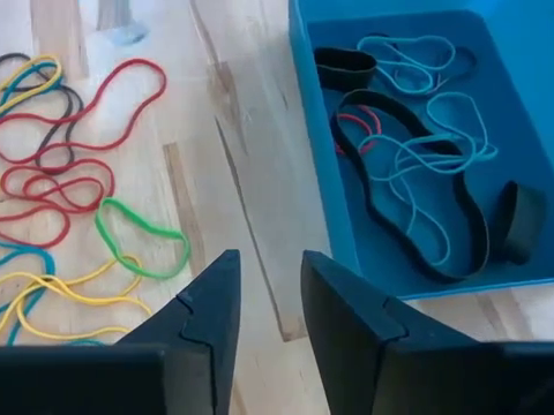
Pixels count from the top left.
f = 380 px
How far does the point at x=68, y=100 lie from the point of view of this shot? (in centimeters) 28.0
Do you think the point at x=297, y=356 or the point at x=479, y=195 is closer to the camera? point at x=297, y=356
Tell me the distance from the viewpoint to the point at x=440, y=316. (in centimeters) 24.0
Depth to the point at x=260, y=17, please. (in centimeters) 32.5
What's the spatial distance between the point at x=297, y=356 and the point at x=126, y=216? (in centimeters) 14.3
What depth would a depth sensor at the camera report for the point at x=126, y=216? (in centimeters) 24.9
